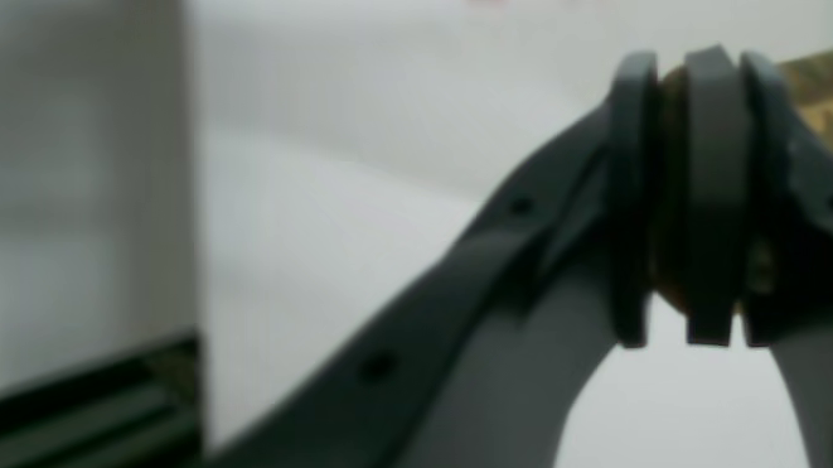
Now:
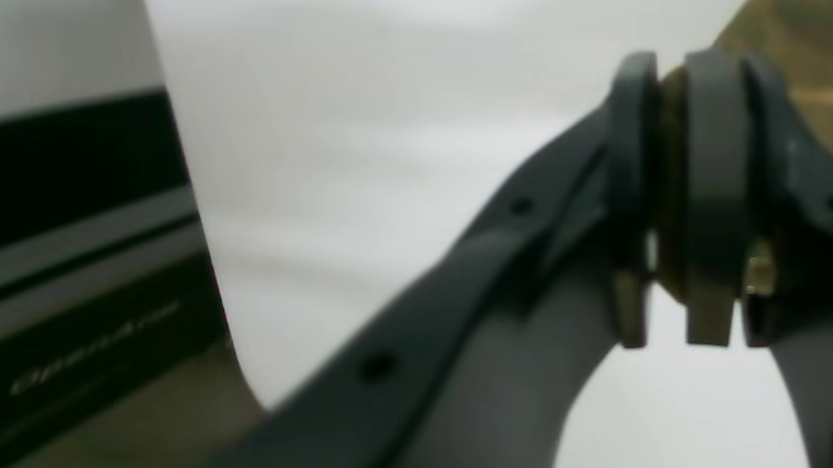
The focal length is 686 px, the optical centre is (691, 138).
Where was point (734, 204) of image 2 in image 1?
on the gripper
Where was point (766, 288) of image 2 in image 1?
on the gripper
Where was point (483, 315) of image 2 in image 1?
on the gripper
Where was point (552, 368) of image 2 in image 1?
on the gripper
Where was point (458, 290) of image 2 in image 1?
on the gripper
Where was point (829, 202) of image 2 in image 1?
on the gripper
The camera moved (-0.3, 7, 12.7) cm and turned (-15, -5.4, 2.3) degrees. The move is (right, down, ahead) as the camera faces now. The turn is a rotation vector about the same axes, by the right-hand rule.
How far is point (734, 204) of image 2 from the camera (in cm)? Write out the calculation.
Match in image 1: it moves with the camera, so can't triangulate
Depth ≈ 8.7 cm
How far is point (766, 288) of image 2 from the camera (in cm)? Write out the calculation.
Match in image 1: it moves with the camera, so can't triangulate
Depth ≈ 9.8 cm
